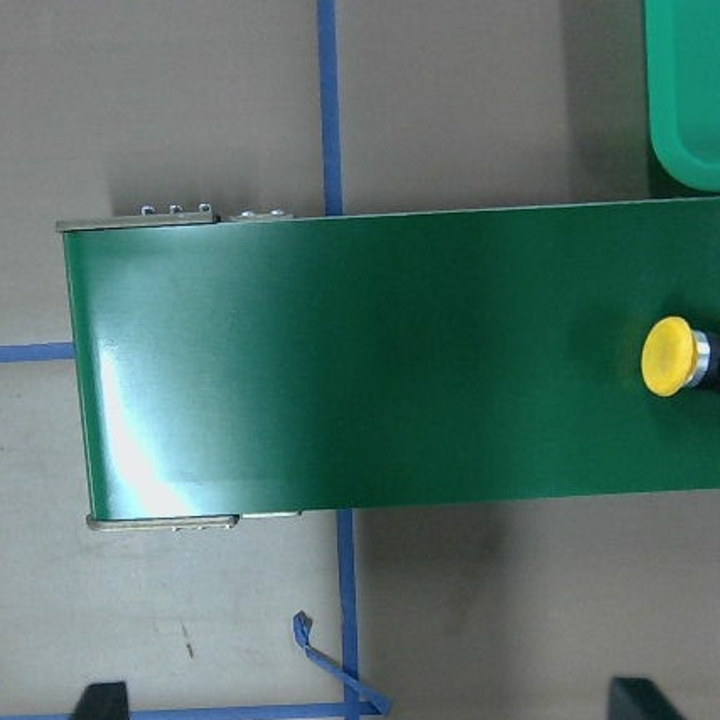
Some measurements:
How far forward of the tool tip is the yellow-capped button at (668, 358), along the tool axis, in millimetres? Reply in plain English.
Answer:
The yellow-capped button at (668, 358) lies ahead of the gripper tips, along the gripper axis, by 220 millimetres.
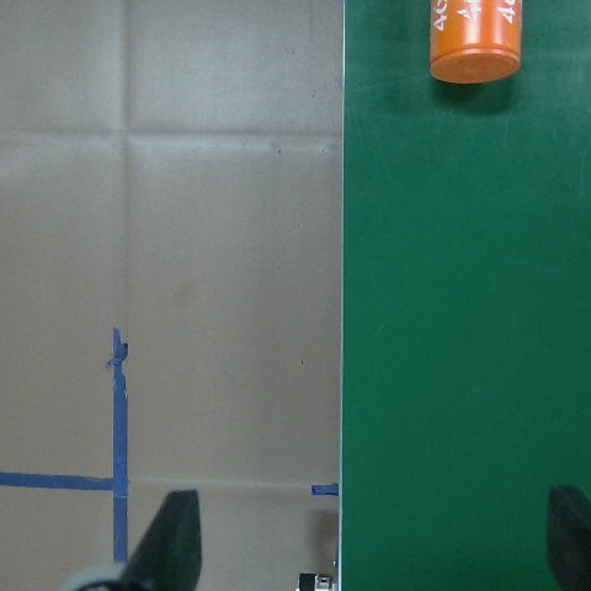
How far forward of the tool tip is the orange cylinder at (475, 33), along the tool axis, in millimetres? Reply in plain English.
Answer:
The orange cylinder at (475, 33) lies ahead of the gripper tips, along the gripper axis, by 130 millimetres.
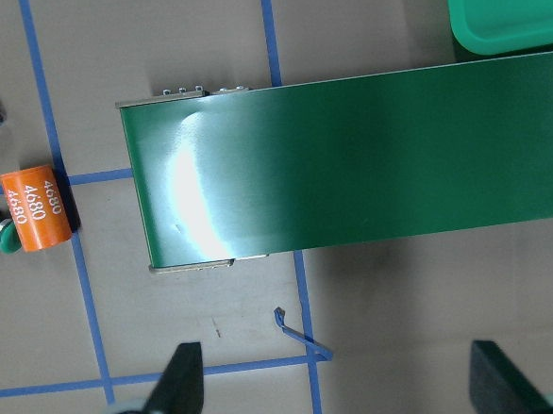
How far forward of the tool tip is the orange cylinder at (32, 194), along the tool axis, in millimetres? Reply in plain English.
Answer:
The orange cylinder at (32, 194) lies ahead of the gripper tips, along the gripper axis, by 268 millimetres.
